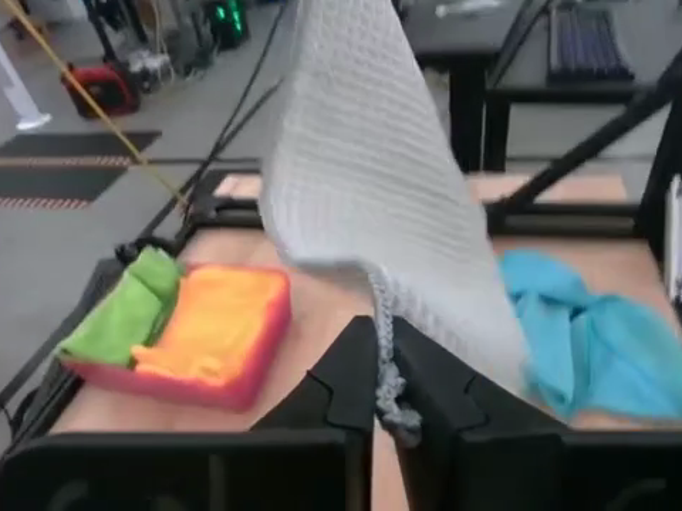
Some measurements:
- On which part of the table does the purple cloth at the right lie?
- The cloth at the right is blue, not purple.
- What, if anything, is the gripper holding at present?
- The gripper is holding a white textured cloth by its edge.
- Distance of the point at (422, 366) from the lens in cm? Reply in plain English.
- The camera is 7.8 cm from the point at (422, 366).
- Estimate how far from the lens the pink-red tray at (186, 383) is. (in cm) Reply in plain English.
- Depth: 50.0 cm.
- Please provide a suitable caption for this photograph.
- A robotic gripper works with cloths at a table in a workshop.
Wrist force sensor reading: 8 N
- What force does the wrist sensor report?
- 8 N
- From this vantage point, how far off is the point at (659, 345) in cm? Reply in plain English.
- Around 49.4 cm.
